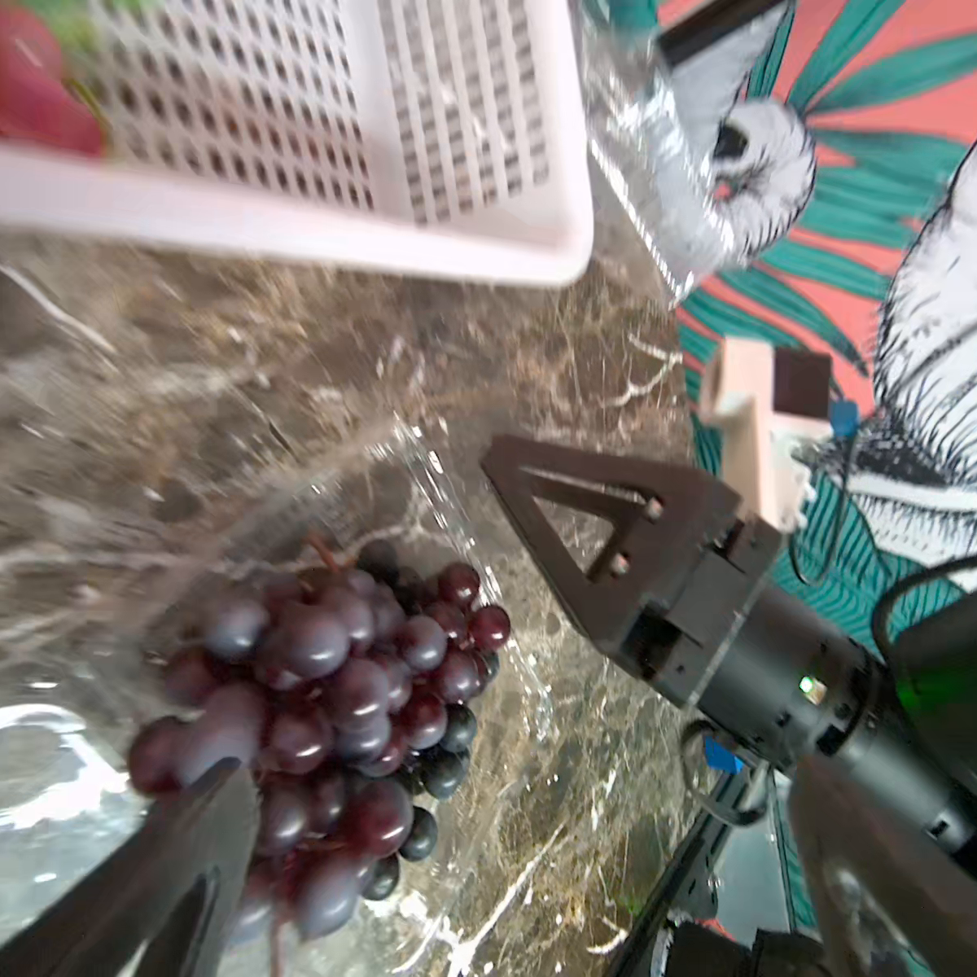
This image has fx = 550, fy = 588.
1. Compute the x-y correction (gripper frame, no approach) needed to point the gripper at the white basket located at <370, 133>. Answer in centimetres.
Shift 7.7 centimetres to the left and 10.8 centimetres up.
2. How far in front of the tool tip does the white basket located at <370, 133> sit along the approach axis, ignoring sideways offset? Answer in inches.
About 10.7 inches along the axis.
